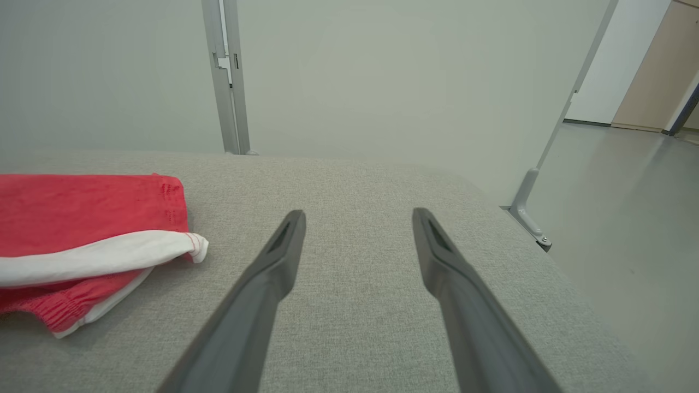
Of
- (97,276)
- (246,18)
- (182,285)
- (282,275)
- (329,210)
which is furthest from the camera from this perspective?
(246,18)

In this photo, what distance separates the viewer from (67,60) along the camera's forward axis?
2.075 feet

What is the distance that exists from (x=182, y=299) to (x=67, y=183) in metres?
0.154

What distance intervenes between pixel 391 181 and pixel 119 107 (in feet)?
2.508

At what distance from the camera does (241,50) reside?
2.200 ft

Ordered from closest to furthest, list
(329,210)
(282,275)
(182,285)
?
(282,275) < (182,285) < (329,210)

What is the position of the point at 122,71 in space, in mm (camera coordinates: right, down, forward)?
(-569, -318, 659)

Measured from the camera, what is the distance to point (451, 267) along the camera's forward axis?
0.078 meters

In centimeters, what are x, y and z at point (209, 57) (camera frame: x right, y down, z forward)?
(-34.5, -35.0, 66.4)

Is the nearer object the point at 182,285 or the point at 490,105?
the point at 182,285

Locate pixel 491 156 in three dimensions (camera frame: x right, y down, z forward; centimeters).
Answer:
(47.2, -13.1, 87.9)

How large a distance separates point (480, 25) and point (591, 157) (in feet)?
9.174

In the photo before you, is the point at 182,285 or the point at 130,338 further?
the point at 182,285

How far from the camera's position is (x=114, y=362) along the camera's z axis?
0.177 metres

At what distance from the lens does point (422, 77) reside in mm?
736

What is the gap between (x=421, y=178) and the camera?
47.0 centimetres

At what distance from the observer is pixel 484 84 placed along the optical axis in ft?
2.479

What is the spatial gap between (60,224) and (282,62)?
612 millimetres

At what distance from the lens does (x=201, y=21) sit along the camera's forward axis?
2.047ft

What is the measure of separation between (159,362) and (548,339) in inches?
12.02

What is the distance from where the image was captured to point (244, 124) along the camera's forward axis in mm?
772

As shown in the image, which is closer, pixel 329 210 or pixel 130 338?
pixel 130 338

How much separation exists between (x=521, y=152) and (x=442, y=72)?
39.5cm
